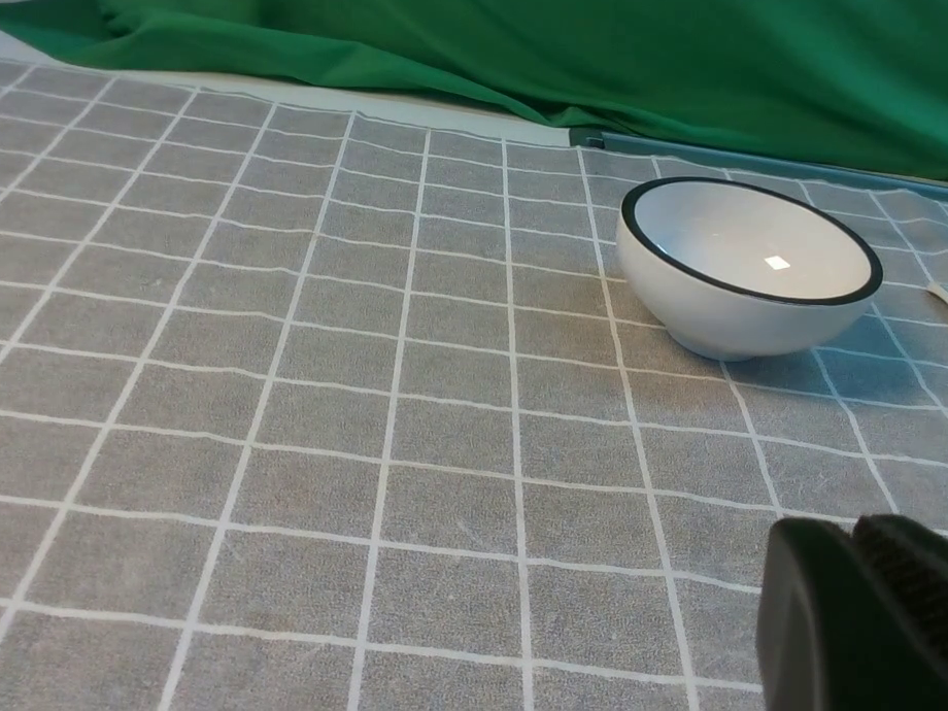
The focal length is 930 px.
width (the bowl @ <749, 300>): 104 millimeters
